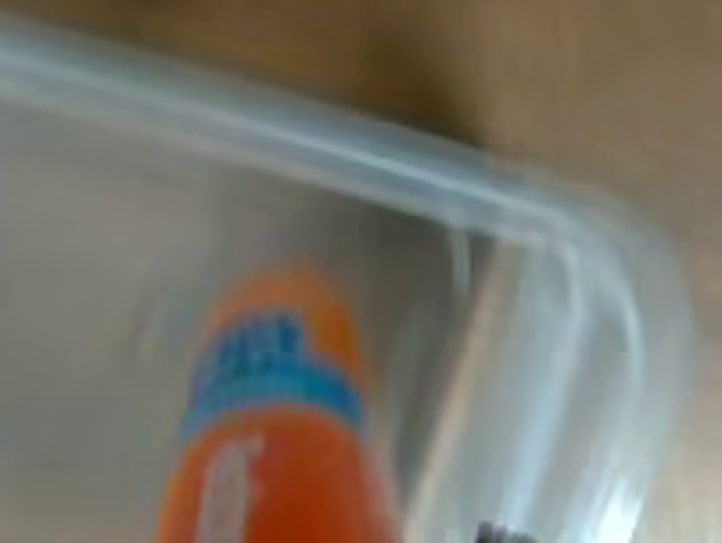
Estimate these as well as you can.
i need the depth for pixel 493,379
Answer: 0.280 meters
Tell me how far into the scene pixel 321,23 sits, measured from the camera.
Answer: 0.259 meters
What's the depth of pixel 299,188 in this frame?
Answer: 0.268 meters
